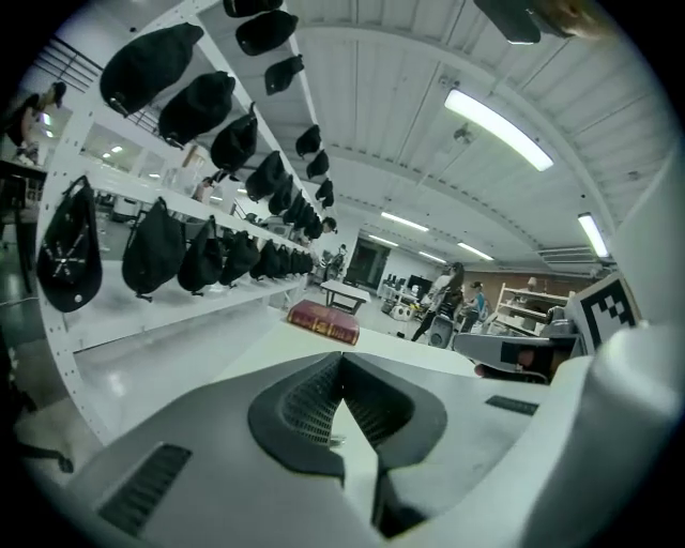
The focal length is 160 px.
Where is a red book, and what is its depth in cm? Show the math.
Pixel: (336, 324)
Edge pixels: (291, 309), (358, 331)
Size in the image = sqrt((358 - 291)^2 + (331 - 309)^2) = 71 px
Physical size ≈ 21.2 cm
Distance from the camera = focal length * physical size / size in the image = 160 * 21.2 / 71 = 47.8 cm
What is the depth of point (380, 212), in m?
4.32
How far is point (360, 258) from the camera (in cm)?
498.0
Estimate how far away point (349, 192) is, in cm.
400.8
